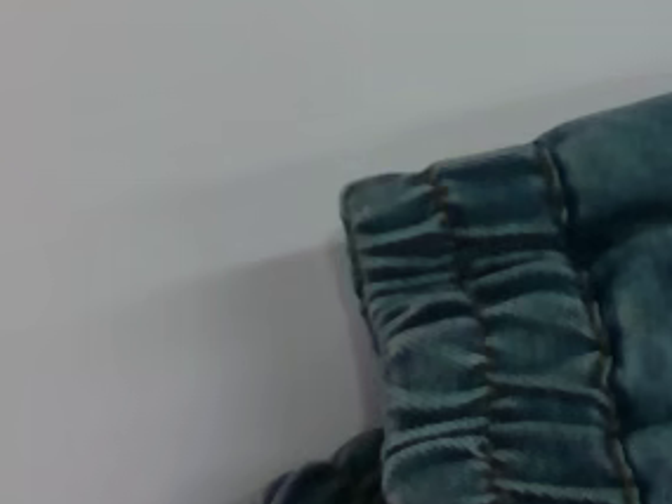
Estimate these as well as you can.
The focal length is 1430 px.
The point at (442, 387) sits 24.9 cm from the camera.
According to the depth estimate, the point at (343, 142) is 32.1 cm from the camera.
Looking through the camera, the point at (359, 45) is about 33.8 cm away.
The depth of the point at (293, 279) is 30.0 cm.
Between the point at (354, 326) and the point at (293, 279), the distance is 1.7 cm.
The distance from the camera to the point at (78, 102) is 33.0 cm.
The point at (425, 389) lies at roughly 24.9 cm from the camera.
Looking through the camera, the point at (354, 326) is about 29.4 cm away.
